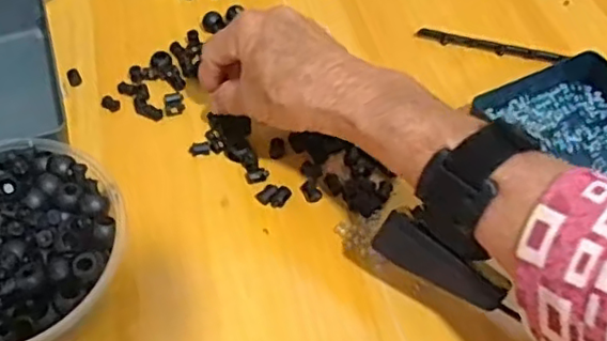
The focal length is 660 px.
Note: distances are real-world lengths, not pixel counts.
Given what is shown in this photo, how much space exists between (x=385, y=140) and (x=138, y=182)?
18.9 cm

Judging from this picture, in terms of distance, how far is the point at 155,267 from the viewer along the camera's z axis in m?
0.418

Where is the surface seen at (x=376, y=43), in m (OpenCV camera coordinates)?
(0.058, -0.105, 0.551)

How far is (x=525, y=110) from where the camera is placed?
492mm

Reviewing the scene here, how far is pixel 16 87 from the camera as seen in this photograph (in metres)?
0.562

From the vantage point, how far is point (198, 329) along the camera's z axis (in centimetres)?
39.5

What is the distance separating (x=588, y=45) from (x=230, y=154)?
297mm

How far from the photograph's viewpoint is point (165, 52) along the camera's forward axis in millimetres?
524

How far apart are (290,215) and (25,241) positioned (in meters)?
0.170

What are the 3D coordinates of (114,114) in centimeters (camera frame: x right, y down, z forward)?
(-14.6, -4.3, 49.0)

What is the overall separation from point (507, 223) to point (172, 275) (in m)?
0.204

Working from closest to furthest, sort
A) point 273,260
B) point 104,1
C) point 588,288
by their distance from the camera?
point 588,288, point 273,260, point 104,1

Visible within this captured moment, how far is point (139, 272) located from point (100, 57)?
208 millimetres

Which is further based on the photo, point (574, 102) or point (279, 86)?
point (574, 102)

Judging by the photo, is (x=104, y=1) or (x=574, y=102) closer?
(x=574, y=102)

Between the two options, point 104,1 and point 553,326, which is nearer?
point 553,326

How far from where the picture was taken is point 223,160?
18.34 inches

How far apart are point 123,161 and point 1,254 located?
129 millimetres

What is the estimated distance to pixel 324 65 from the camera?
1.237 ft

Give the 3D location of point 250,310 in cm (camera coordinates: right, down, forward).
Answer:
(-3.4, 8.5, 40.3)

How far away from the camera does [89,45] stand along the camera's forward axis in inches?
21.27

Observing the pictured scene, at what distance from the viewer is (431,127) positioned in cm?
34.1

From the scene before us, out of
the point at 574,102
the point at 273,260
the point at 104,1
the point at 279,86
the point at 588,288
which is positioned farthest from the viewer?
the point at 104,1
